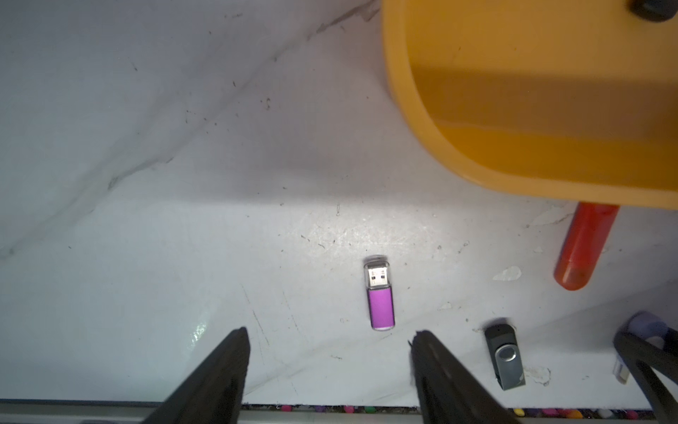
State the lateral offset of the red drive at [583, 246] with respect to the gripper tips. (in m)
Right: 0.151 meters
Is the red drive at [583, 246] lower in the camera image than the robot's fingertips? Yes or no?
No
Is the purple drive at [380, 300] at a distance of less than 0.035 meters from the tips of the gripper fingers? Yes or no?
No
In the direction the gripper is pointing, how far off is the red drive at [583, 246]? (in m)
0.056 meters
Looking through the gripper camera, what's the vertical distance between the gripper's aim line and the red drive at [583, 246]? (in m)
Up: 0.005 meters
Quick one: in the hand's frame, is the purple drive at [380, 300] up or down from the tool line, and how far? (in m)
Down: 0.036 meters
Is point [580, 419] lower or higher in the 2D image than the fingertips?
Lower
